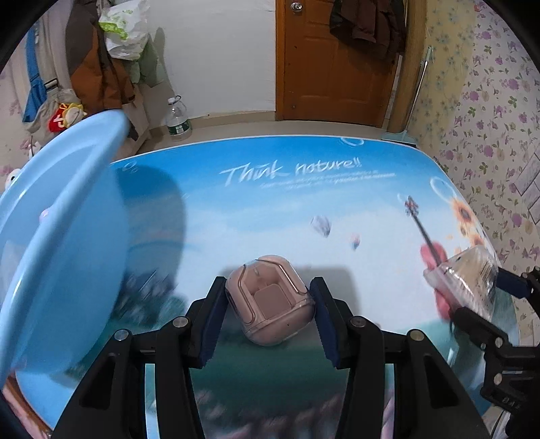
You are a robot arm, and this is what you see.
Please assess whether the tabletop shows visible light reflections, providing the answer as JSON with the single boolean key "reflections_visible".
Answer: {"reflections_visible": true}
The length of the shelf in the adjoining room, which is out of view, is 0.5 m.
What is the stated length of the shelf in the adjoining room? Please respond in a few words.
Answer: It is 0.5 m.
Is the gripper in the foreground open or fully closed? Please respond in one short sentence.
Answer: The gripper is partly open, with its fingers apart on either side of an object.
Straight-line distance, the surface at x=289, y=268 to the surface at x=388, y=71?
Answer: 1780 mm.
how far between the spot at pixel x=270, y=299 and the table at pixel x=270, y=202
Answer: 92 mm.
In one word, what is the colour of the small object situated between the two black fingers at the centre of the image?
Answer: Pink
